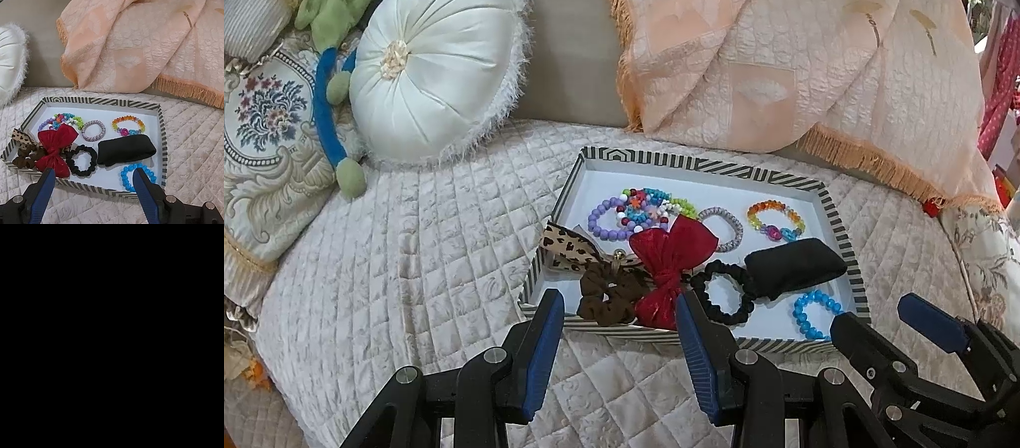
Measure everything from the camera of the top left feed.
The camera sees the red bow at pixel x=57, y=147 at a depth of 27.2 cm.
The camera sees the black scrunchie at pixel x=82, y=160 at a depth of 28.3 cm.
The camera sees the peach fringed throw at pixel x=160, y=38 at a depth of 28.5 cm.
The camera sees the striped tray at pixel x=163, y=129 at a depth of 27.4 cm.
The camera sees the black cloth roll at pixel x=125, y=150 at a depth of 25.3 cm.
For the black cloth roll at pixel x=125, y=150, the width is 5.0 cm.
